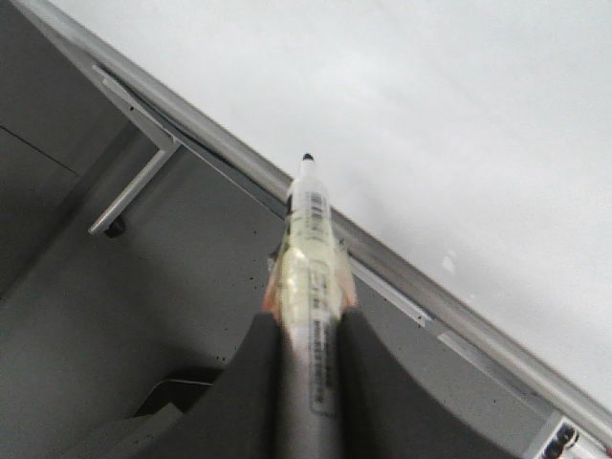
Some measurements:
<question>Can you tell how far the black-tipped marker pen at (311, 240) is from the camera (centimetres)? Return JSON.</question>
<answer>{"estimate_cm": 12.9}</answer>
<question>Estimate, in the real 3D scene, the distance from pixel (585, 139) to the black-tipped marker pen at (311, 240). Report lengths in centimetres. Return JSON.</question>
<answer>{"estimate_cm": 12.6}</answer>
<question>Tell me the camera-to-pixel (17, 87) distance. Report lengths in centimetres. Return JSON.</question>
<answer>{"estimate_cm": 94.4}</answer>
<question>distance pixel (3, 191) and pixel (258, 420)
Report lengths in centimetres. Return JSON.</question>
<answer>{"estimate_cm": 124.2}</answer>
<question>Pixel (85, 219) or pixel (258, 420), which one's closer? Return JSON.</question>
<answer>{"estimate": "pixel (258, 420)"}</answer>
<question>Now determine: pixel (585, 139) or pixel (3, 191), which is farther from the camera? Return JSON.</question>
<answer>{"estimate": "pixel (3, 191)"}</answer>
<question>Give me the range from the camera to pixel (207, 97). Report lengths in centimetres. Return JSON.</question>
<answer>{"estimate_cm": 30.9}</answer>
